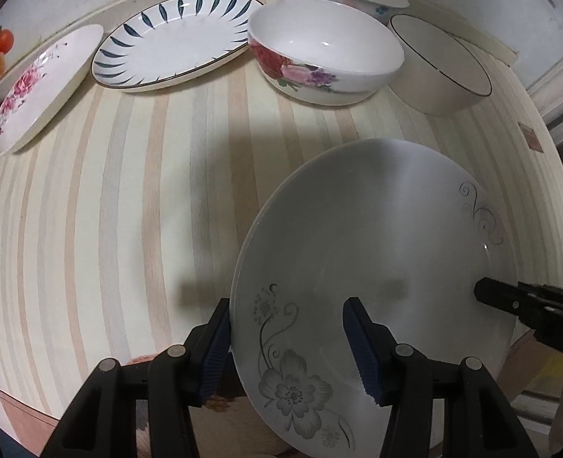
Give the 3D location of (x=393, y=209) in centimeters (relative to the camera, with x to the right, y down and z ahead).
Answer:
(7.6, -1.4, 15.4)

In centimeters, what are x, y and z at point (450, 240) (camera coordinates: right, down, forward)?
(12.6, 0.7, 15.2)

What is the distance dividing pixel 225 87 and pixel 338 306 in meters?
0.185

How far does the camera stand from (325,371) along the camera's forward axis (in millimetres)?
125

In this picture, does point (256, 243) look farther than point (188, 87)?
No

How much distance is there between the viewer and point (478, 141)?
0.194 meters

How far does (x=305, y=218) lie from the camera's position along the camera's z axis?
0.133 meters

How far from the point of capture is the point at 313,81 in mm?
135

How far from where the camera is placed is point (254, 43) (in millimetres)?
129

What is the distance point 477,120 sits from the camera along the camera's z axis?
0.668ft

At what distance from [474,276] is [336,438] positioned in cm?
15.1

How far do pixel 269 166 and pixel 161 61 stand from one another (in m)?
0.169

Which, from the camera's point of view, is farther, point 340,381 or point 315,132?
point 315,132

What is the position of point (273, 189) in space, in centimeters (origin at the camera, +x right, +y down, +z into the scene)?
(-0.5, -2.5, 15.7)

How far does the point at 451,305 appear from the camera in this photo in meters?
0.143

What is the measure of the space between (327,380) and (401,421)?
0.298ft

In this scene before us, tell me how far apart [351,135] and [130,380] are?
197 mm

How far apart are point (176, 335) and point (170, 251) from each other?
0.052 m

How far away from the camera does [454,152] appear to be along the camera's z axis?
18.4 centimetres

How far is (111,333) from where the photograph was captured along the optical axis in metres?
0.125

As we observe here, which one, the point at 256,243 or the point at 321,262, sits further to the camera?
the point at 321,262
